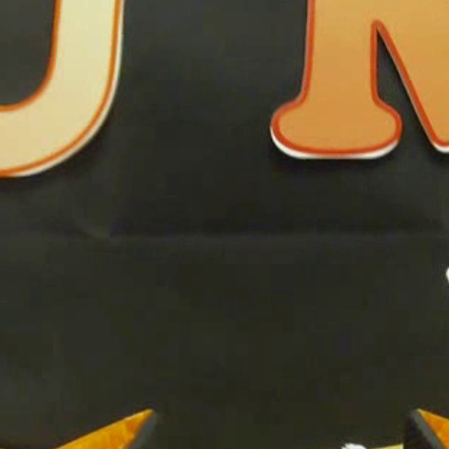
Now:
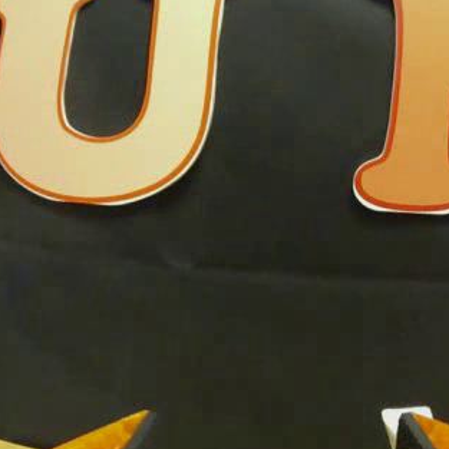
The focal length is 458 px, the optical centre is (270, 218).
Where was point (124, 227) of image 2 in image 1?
[41, 199]
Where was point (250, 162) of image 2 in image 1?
[161, 118]
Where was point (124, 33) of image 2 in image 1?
[33, 2]
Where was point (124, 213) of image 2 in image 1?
[39, 183]
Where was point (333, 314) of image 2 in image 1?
[265, 274]
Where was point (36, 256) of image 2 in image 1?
out of view
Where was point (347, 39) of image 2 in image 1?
out of view
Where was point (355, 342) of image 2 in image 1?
[292, 303]
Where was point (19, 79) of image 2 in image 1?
out of view
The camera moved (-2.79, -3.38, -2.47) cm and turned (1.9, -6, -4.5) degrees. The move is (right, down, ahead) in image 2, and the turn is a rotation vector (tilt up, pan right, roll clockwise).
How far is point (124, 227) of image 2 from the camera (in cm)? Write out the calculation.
Match in image 1: (41, 199)
Lens distortion: too large to triangulate
Depth by eye: about 43.1 cm
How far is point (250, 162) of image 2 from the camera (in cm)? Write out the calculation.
Match in image 1: (161, 118)
Lens distortion: too large to triangulate
Depth by eye: about 42.4 cm
